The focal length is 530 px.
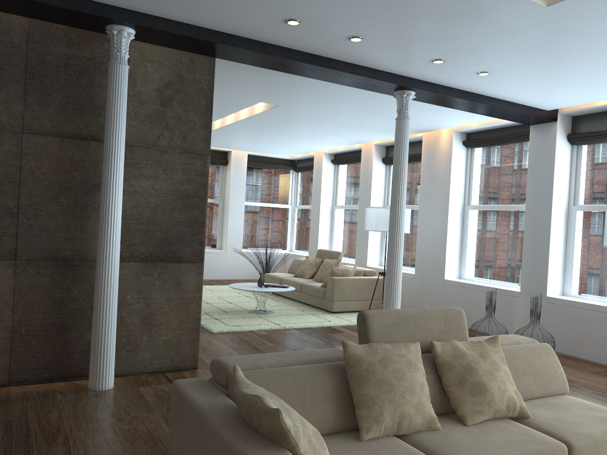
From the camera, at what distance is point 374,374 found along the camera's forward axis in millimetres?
2664

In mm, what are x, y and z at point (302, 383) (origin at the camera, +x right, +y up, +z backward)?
(-7, -772, -2607)

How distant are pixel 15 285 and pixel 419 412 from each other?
3244mm

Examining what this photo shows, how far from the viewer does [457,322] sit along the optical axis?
326cm

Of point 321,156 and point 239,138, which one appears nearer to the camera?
point 239,138

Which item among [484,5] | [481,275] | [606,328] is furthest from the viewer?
[481,275]

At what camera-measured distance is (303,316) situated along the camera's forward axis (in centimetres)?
789

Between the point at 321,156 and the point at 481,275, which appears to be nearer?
the point at 481,275

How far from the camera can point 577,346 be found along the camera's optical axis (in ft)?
20.6

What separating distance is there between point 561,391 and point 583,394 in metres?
1.67

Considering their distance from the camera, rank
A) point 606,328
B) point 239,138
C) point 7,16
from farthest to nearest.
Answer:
1. point 239,138
2. point 606,328
3. point 7,16

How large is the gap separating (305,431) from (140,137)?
3.28 m

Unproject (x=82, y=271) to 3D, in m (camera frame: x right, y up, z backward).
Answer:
(-1.84, -0.36, -4.37)

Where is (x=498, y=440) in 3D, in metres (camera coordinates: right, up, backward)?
(0.98, -1.07, -2.63)

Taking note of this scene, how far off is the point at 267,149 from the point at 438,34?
7.62 m

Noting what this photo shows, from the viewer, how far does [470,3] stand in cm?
361

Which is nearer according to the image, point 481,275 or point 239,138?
point 481,275

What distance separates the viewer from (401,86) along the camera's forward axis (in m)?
5.45

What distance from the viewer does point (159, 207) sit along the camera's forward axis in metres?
4.67

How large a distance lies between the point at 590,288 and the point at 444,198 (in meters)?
2.55

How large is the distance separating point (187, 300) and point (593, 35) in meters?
4.01

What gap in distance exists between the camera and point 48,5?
12.5 feet

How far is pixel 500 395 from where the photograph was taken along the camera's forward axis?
2.92 metres
